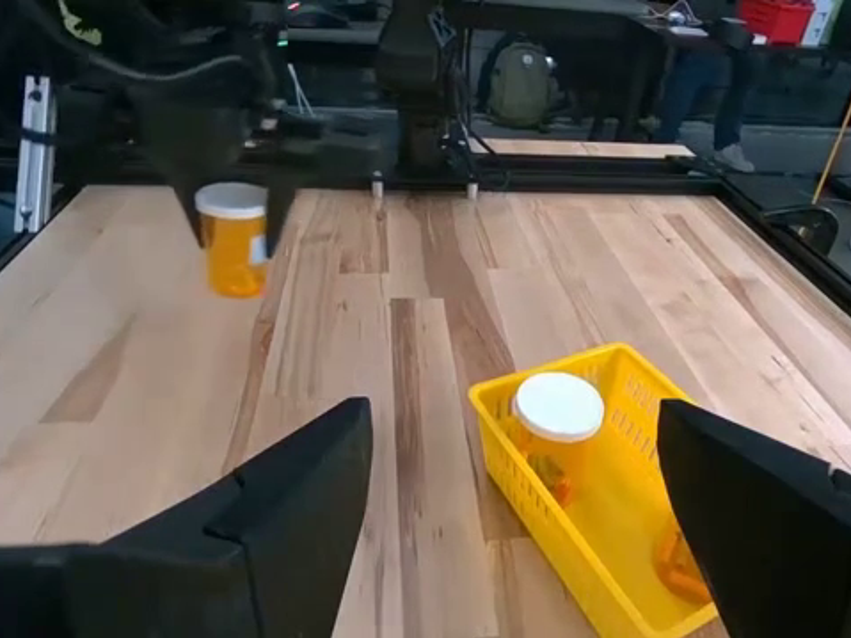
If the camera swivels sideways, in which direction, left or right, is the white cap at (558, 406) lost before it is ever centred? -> left
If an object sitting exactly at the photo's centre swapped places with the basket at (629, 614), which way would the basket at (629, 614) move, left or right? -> left
